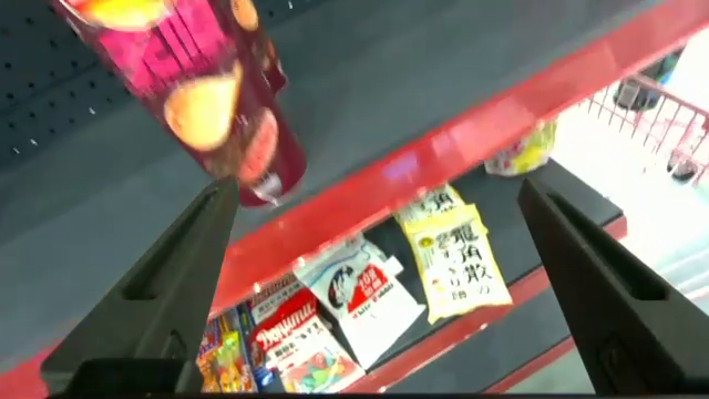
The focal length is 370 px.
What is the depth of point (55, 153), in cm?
43.4
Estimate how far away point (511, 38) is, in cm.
30.0
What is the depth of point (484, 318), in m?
0.601
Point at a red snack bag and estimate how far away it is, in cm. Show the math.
Pixel: (318, 370)
Edges: (277, 368), (330, 334)
Apparent span = √((330 - 277)² + (368 - 334)²) = 63 px
Physical span ≈ 10.2 cm
Depth = focal length · physical span / apparent span = 370 · 10.2 / 63 = 59.9 cm
